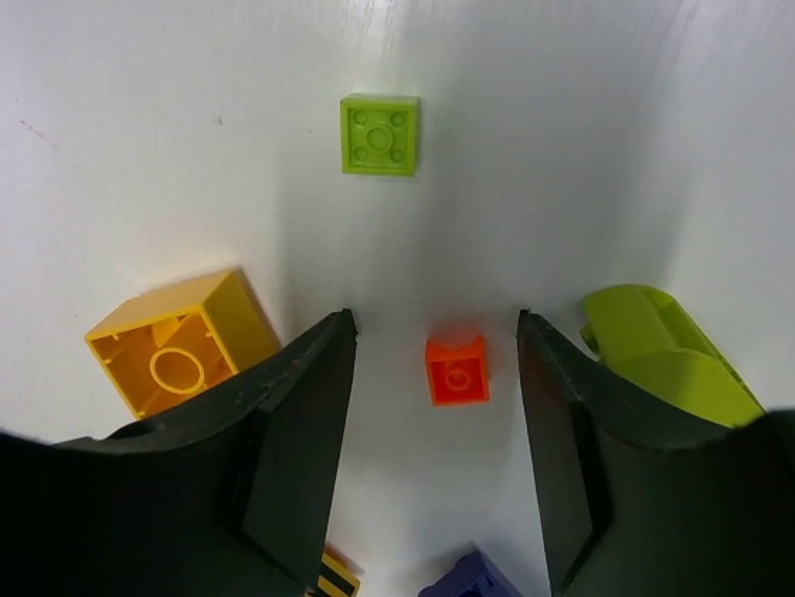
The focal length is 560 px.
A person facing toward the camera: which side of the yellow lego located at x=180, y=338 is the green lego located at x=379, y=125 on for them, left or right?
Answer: left
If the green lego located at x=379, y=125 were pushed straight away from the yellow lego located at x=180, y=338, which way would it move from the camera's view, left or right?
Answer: right
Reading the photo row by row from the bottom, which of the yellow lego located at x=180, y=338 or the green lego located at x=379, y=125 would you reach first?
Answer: the yellow lego
